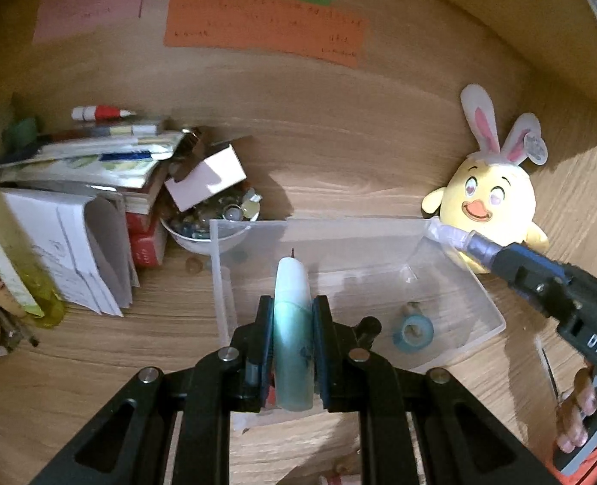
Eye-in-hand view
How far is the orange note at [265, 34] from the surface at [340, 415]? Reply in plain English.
The orange note at [265, 34] and the surface at [340, 415] are 364 mm apart.
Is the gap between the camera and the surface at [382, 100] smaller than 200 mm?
No
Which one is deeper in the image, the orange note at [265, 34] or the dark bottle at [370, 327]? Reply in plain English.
Between the orange note at [265, 34] and the dark bottle at [370, 327], the one that lies farther from the camera is the orange note.
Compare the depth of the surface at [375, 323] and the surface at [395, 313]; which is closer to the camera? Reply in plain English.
Out of the surface at [375, 323] and the surface at [395, 313], closest to the camera is the surface at [375, 323].
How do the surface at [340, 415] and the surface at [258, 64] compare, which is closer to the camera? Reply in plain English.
Looking at the surface at [340, 415] and the surface at [258, 64], the camera sits closer to the surface at [340, 415].
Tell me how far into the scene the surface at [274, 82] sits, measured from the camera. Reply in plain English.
The surface at [274, 82] lies at roughly 243 mm from the camera.
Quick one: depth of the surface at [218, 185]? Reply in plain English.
The range from the camera to the surface at [218, 185] is 233 mm.
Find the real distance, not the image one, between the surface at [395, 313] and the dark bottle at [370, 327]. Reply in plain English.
The estimated distance from the dark bottle at [370, 327] to the surface at [395, 313] is 151 mm.
